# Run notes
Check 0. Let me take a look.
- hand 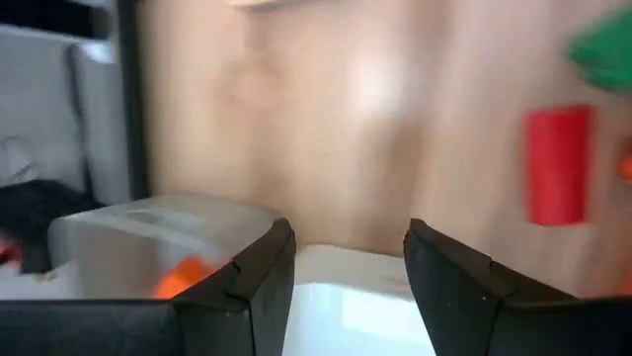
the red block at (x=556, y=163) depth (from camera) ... 157 mm
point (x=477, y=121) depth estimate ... 185 mm
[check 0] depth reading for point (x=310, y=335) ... 260 mm
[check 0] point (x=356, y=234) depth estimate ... 228 mm
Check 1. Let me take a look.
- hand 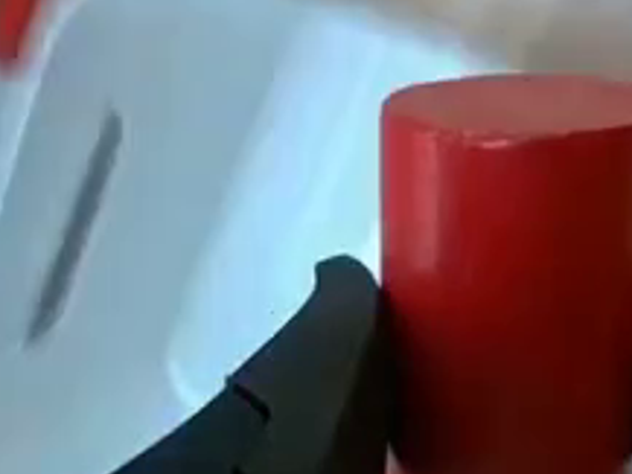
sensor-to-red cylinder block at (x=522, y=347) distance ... 86 mm
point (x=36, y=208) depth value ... 186 mm
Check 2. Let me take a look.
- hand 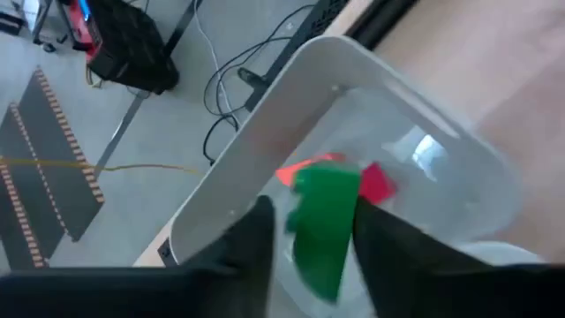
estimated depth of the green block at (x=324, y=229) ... 95 mm
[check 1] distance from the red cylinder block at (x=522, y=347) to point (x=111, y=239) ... 143 mm
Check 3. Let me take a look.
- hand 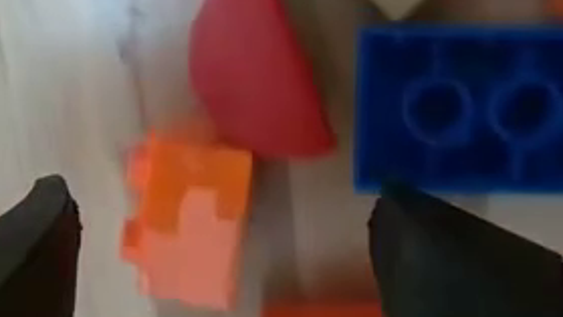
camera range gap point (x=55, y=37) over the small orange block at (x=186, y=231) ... 21 mm
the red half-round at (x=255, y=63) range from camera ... 117 mm
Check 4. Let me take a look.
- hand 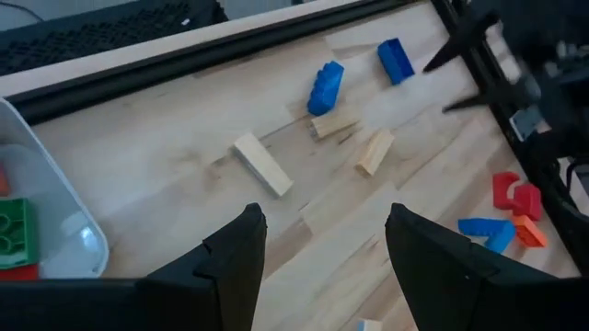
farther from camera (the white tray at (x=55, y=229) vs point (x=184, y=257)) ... the white tray at (x=55, y=229)
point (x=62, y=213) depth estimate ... 237 mm
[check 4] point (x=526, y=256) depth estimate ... 527 mm
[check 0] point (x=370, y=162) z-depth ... 212 mm
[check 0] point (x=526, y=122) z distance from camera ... 176 mm
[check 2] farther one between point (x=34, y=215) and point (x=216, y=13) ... point (x=34, y=215)
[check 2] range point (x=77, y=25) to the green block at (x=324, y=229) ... 1791 mm
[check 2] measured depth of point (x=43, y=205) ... 2349 mm
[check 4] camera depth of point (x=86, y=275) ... 233 mm
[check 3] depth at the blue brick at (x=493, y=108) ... 129 mm
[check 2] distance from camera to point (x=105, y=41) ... 1292 mm
